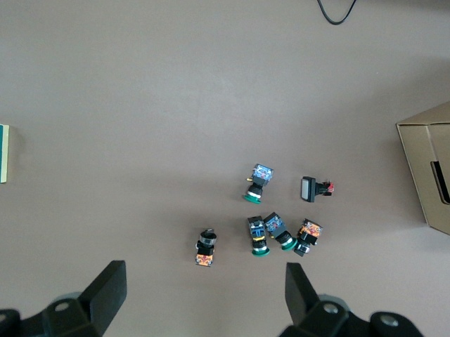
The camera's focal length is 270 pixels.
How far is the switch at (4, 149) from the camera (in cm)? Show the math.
Actual size ≈ 11.6 cm
Edges: (4, 125), (4, 182)
Apparent size = 182 - 125 = 57 px
Distance from the camera = focal length · actual size / apparent size = 270 · 11.6 / 57 = 54.9 cm
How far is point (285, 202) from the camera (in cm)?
58.5
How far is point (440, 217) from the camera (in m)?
0.545
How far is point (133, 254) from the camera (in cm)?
59.2
